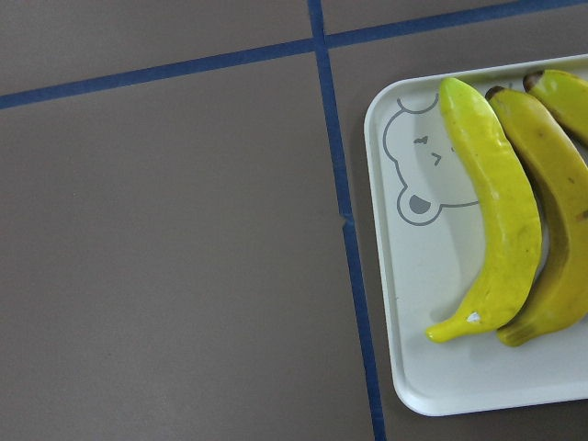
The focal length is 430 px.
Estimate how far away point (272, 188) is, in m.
0.340
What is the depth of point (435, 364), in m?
0.351
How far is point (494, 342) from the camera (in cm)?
34.9
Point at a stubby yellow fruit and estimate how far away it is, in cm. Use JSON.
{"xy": [499, 291], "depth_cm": 31.8}
